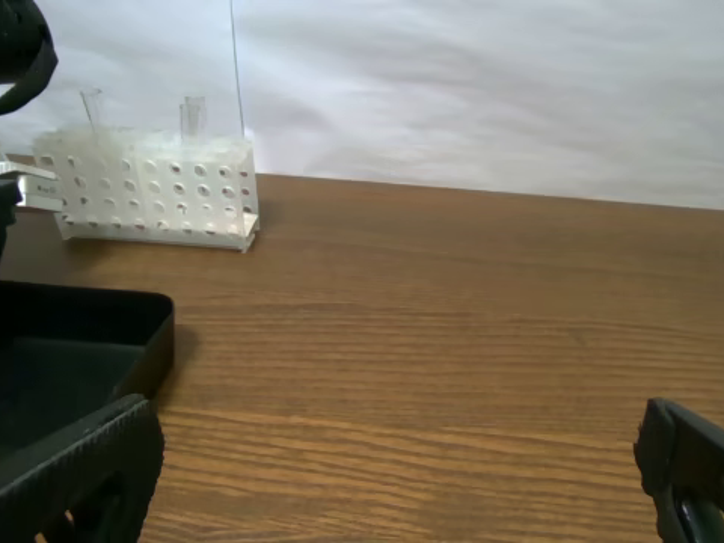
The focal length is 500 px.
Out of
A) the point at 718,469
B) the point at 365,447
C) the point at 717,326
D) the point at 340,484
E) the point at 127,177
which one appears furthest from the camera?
the point at 127,177

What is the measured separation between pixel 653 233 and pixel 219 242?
47.2 centimetres

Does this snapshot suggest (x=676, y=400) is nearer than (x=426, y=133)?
Yes

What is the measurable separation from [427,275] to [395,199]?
0.534 ft

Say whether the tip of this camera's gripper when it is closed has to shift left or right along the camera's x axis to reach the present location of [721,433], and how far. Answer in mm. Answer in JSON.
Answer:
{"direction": "right", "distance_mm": 52}

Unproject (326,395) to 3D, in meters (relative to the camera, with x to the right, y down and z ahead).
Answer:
(-0.023, 0.082, 0.328)

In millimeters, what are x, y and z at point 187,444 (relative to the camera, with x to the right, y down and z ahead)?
(-101, 101, 295)

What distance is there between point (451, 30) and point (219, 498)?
0.499 metres

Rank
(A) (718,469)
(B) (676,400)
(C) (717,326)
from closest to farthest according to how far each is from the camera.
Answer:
(A) (718,469) < (B) (676,400) < (C) (717,326)

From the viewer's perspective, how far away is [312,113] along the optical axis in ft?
1.966

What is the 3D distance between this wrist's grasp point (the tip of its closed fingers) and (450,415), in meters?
0.230

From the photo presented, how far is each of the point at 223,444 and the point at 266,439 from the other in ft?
0.080

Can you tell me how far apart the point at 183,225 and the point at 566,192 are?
1.483 ft

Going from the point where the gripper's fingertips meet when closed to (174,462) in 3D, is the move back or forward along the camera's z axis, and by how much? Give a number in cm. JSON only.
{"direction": "forward", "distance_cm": 18.5}

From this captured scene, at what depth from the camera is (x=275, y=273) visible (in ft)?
1.479

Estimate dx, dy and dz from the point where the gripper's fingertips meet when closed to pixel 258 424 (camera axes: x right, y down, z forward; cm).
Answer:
(-7.0, 6.3, 20.8)

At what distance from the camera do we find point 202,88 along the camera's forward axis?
59.9 cm

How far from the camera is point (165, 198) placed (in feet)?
1.515

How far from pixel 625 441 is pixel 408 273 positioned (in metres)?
0.226

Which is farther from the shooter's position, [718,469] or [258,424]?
[258,424]

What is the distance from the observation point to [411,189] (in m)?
0.617

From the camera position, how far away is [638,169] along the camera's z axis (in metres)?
0.587

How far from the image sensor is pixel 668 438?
0.083 m

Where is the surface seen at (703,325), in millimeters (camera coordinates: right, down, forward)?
(292, 46, 400)

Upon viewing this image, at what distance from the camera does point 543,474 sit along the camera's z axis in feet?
0.914

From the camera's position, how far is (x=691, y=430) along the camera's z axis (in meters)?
0.079

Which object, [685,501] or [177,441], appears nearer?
[685,501]
